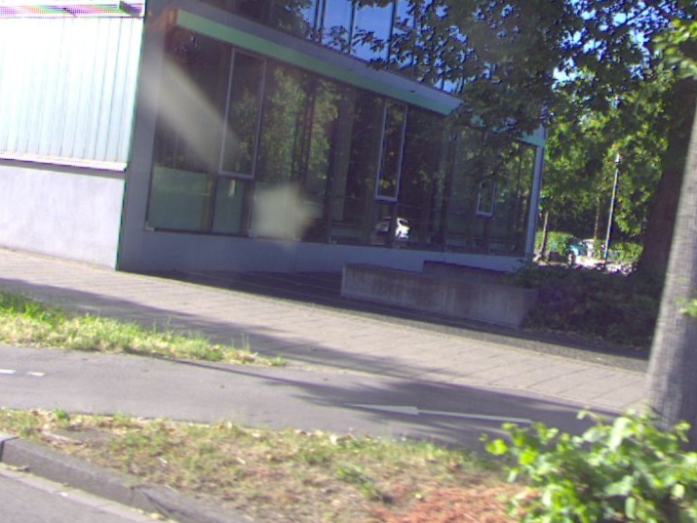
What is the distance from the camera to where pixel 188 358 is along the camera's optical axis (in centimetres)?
870

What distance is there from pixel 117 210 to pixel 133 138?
3.51 ft

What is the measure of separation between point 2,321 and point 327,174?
1059cm

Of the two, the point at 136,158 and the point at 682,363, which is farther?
the point at 136,158

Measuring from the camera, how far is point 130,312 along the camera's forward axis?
10.8m

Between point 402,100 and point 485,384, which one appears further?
point 402,100

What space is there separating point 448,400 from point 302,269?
10717 mm

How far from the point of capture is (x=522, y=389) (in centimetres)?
862

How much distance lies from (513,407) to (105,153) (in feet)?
29.6

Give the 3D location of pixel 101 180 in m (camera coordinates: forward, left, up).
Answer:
(14.71, 3.71, 1.19)

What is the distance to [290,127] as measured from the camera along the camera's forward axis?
18.2 meters

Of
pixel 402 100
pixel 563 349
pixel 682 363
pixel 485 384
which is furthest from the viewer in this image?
pixel 402 100

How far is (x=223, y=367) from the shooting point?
846 cm

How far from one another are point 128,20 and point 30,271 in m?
3.98

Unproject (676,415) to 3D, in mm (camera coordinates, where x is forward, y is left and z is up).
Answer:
(4468, -1539, -694)

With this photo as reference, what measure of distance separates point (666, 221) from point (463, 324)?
13.7 ft

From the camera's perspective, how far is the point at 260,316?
11.6 metres

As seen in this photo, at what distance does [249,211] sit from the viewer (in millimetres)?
16928

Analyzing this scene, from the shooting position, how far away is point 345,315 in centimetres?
1226

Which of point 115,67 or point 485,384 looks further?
point 115,67

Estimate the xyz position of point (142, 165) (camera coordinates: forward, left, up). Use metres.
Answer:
(14.74, 3.11, 1.40)

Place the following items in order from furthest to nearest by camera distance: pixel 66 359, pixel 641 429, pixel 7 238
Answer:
pixel 7 238 → pixel 66 359 → pixel 641 429

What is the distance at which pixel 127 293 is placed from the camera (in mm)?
12353
